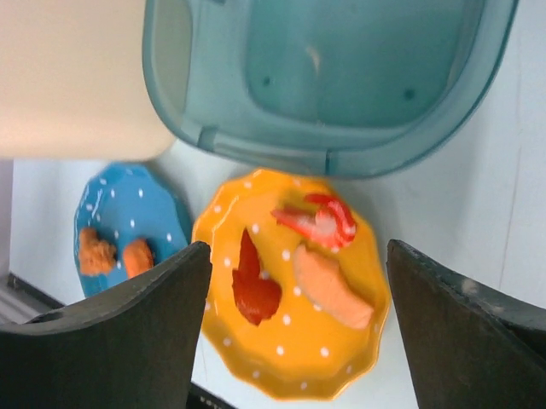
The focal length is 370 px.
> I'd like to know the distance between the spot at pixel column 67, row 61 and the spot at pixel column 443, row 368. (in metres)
Best guess: 0.300 metres.
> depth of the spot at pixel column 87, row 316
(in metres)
I'd estimate 0.077 metres.
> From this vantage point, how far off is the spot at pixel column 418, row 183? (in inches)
I'd estimate 10.2 inches.
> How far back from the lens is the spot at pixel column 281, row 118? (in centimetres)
The camera is 32.0 centimetres from the spot at pixel column 281, row 118.
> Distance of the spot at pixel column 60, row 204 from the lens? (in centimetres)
It's about 52.7 centimetres away.
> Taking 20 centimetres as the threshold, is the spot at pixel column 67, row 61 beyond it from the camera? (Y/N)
Y
